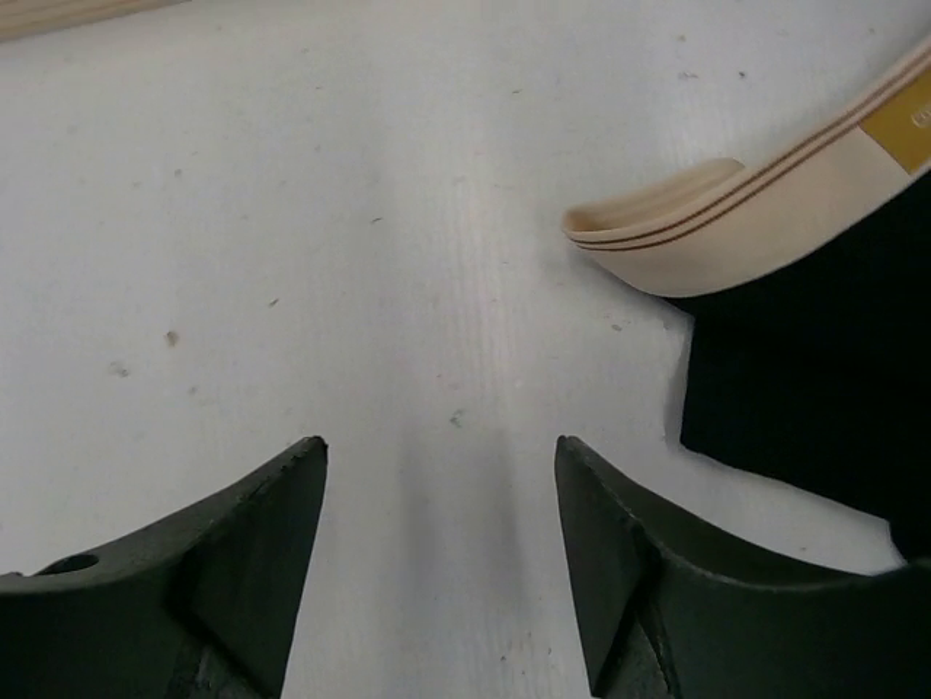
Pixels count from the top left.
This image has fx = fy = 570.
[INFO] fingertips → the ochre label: 0.20 m
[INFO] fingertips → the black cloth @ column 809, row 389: 0.14 m
